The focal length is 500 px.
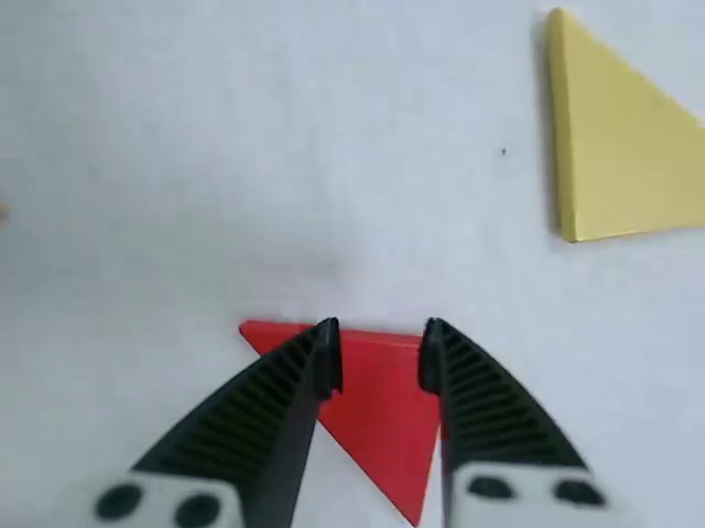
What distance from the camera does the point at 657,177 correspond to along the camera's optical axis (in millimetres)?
152

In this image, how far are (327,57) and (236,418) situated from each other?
0.345 ft

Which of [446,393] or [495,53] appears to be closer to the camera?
[446,393]

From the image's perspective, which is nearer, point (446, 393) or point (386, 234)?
point (446, 393)

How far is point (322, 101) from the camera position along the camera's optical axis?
148 millimetres

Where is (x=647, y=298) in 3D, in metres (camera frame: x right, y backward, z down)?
(0.095, -0.166, 0.011)

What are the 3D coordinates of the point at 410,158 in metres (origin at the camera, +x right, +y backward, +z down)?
(0.015, -0.153, -0.033)

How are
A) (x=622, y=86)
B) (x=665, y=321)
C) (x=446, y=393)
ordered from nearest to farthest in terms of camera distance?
(x=446, y=393)
(x=622, y=86)
(x=665, y=321)

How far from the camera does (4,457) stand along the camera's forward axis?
0.165 meters

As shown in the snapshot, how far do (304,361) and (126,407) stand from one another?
0.283ft

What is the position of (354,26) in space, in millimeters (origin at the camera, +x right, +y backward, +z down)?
(-3, -145, -69)

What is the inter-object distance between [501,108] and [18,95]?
0.142m

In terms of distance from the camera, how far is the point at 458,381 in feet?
0.345

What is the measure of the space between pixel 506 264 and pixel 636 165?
48 millimetres

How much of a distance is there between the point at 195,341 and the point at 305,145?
0.072 metres

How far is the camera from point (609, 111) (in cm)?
14.9

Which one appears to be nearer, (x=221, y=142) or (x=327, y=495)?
(x=221, y=142)

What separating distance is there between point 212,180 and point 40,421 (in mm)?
99

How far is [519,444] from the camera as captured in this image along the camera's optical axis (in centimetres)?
8.6

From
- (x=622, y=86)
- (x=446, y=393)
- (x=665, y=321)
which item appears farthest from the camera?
(x=665, y=321)

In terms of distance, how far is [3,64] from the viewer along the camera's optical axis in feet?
0.465

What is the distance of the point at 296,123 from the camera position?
14.9 centimetres

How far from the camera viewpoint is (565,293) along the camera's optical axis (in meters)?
0.164
